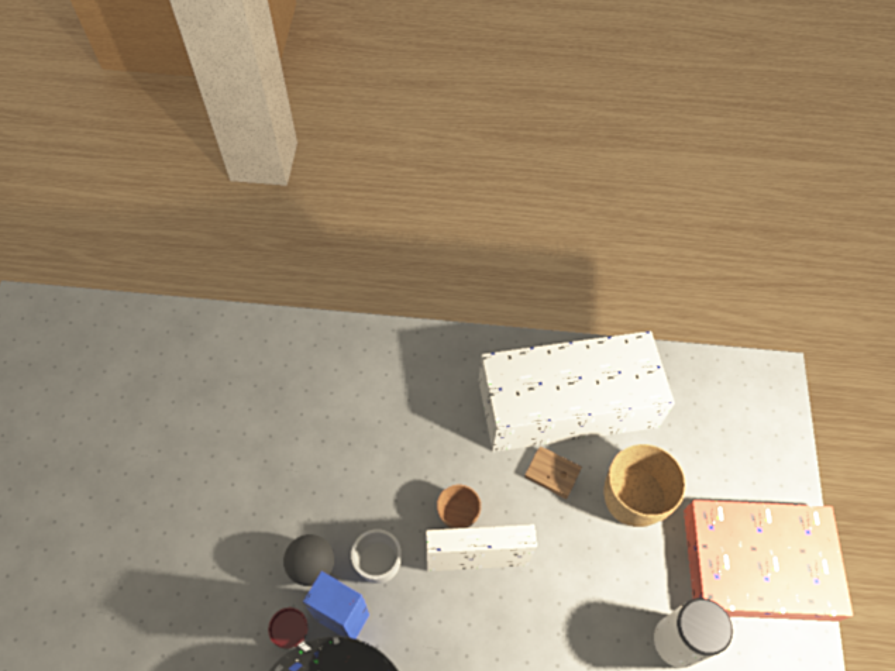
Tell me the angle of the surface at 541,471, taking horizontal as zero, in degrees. 1 degree
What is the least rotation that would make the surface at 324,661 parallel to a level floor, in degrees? 51 degrees
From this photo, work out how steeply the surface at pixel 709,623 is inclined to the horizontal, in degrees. 0 degrees
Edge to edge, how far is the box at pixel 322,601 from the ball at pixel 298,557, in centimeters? 1.4 cm
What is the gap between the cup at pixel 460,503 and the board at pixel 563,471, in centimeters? 8.1 cm
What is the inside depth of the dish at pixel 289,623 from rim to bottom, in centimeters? 1.0 cm
